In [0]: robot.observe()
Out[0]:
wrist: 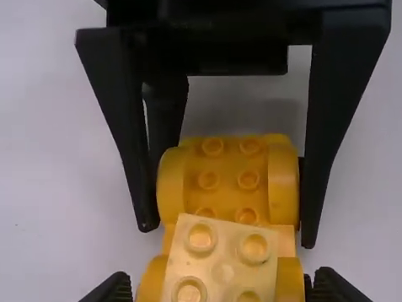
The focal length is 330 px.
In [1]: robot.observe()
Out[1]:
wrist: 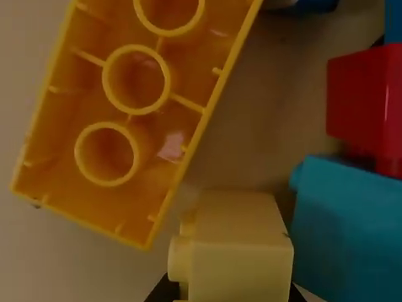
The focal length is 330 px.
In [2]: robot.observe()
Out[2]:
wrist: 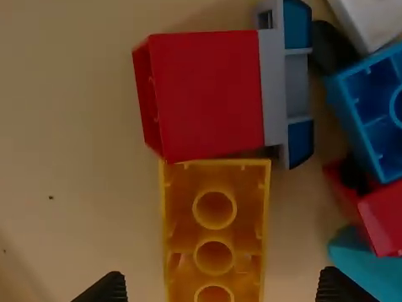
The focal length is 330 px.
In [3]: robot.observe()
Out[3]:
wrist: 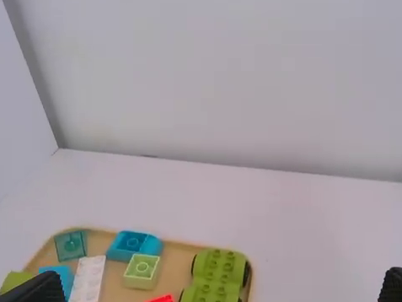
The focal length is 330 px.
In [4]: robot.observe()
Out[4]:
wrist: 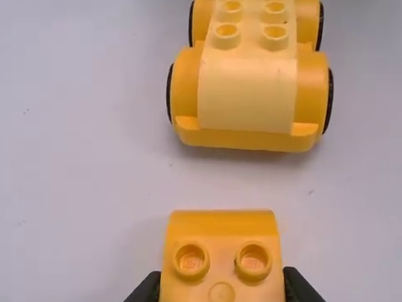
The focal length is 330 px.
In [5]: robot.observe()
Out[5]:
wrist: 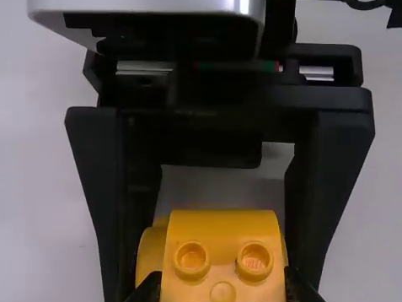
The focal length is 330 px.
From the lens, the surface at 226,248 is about 90mm away.
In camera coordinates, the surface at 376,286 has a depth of 137mm.
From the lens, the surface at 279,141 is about 137mm away.
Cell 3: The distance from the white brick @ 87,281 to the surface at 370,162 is 450mm.
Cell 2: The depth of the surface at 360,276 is 111mm.
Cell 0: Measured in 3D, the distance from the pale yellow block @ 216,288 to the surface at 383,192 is 96mm.
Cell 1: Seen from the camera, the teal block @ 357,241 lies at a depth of 69mm.
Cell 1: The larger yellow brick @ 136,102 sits 76mm from the camera.
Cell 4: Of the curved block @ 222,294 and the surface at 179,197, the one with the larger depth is the surface at 179,197.
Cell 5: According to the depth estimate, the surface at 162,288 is 85mm from the camera.
